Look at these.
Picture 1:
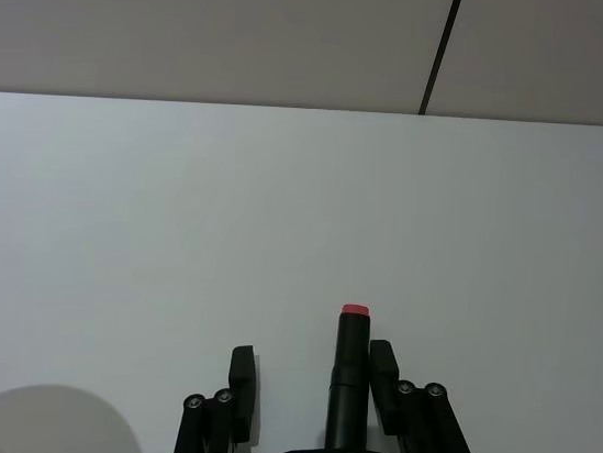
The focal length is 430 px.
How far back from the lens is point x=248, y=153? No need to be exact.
I'd say 31 cm.
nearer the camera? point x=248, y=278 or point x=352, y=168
point x=248, y=278
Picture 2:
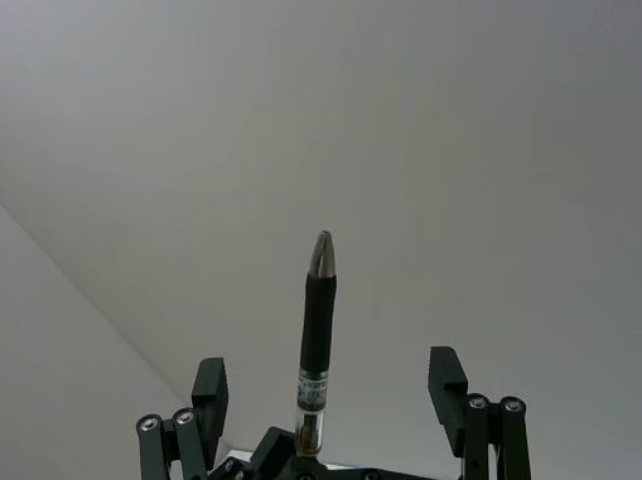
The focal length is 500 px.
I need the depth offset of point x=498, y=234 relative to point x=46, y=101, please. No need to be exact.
Depth difference is -13 cm.
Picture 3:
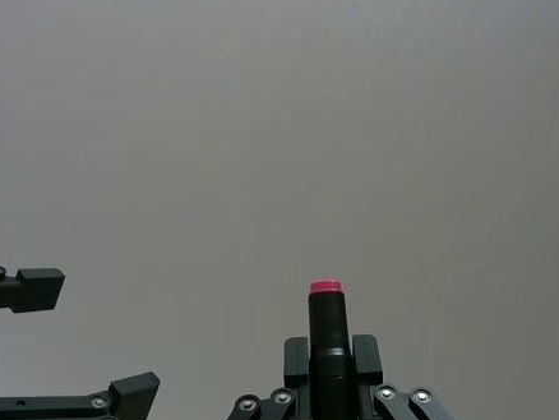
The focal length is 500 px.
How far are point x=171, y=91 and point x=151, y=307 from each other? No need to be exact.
About 18 cm, straight-line.
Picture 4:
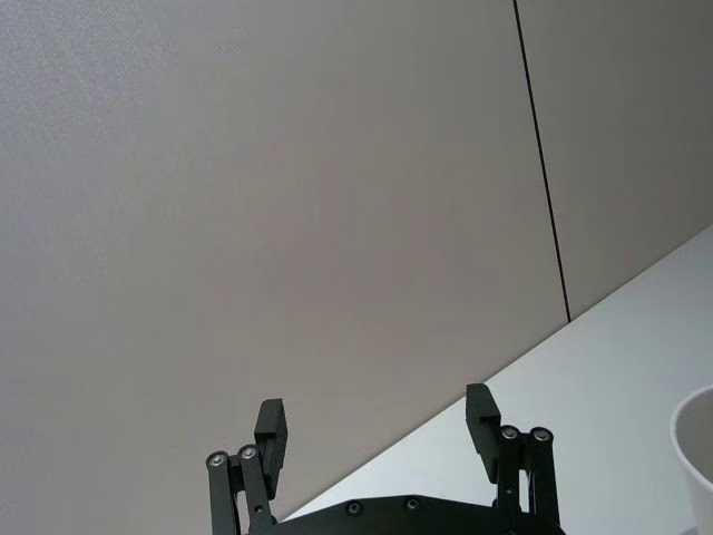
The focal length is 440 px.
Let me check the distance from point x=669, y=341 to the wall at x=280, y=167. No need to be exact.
Best guess: 43 cm.
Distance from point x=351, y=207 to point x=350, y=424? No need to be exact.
About 20 cm.
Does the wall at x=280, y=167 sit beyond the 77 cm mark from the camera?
no
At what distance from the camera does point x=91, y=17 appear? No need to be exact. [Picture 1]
It's roughly 29 cm from the lens.
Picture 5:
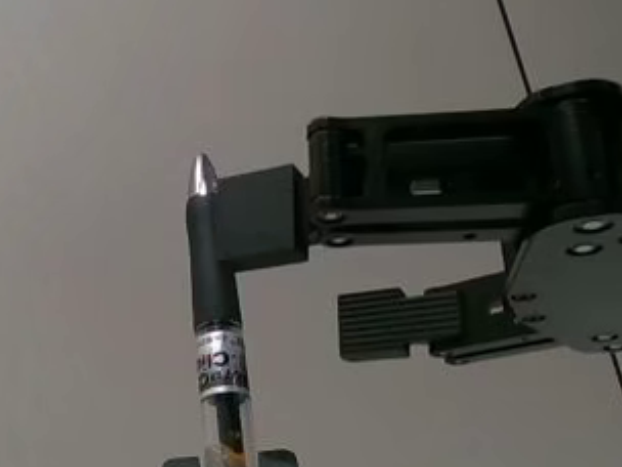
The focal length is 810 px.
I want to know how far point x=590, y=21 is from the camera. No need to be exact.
Somewhere near 57 cm.
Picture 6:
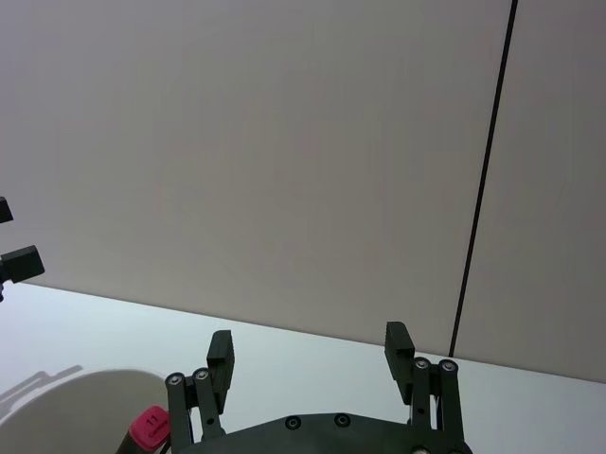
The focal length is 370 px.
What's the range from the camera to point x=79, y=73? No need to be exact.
That's 41 cm.
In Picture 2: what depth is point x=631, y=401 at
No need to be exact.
Maybe 38 cm.
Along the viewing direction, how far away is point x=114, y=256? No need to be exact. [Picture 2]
58 cm from the camera.
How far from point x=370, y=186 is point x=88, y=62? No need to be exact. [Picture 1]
They're about 22 cm apart.
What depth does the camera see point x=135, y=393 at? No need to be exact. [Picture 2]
66 cm.
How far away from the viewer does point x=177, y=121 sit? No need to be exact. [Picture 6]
It's 41 cm away.
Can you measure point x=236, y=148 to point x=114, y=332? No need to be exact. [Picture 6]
roughly 27 cm
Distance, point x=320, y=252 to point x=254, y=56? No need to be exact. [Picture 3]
~16 cm
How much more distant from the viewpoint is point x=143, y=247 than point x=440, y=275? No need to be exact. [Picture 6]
I'd say 9 cm.
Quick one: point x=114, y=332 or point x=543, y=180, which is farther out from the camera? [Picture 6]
Point x=114, y=332 is farther.
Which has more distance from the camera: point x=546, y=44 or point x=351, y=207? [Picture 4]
Point x=546, y=44, by depth.
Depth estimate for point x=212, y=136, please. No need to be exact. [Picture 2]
It's 39 cm away.
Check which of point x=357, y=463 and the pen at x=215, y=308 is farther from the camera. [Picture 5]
Point x=357, y=463.
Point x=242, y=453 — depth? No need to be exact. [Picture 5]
It's roughly 16 cm from the lens.
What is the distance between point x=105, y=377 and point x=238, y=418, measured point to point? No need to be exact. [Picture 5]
Close to 23 cm.
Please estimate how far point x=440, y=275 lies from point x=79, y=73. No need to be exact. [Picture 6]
About 46 cm.
